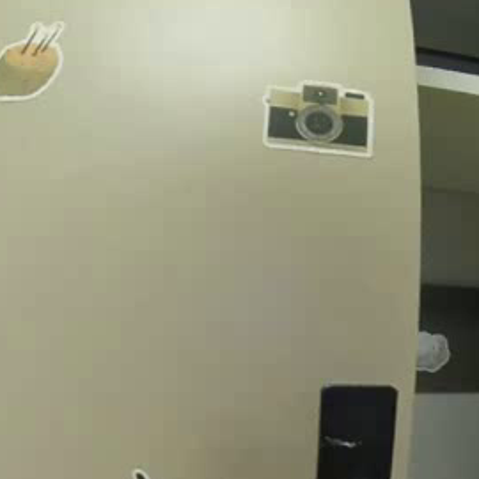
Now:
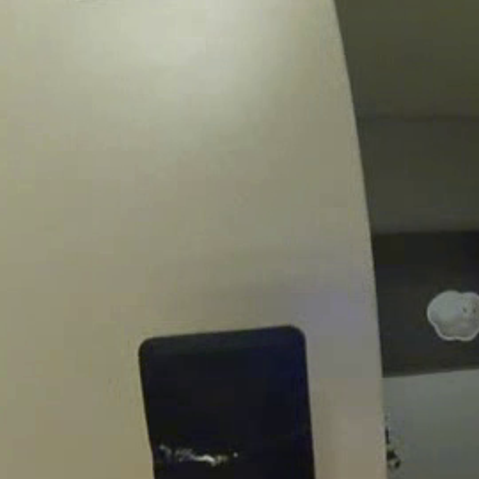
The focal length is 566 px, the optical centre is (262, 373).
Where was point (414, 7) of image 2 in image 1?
[448, 131]
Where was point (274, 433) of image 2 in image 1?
[380, 432]
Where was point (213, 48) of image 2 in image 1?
[351, 204]
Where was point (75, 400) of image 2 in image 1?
[246, 405]
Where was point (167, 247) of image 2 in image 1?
[313, 324]
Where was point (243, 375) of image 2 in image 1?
[371, 404]
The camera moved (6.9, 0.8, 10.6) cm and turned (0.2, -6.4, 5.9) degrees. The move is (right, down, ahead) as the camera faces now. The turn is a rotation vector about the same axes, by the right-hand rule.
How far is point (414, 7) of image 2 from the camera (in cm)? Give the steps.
Same point in image 1: (448, 131)
Lens distortion: too large to triangulate
Estimated depth ≈ 22.6 cm
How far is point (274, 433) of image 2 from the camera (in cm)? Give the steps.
Same point in image 1: (380, 432)
Lens distortion: too large to triangulate
Estimated depth ≈ 10.0 cm
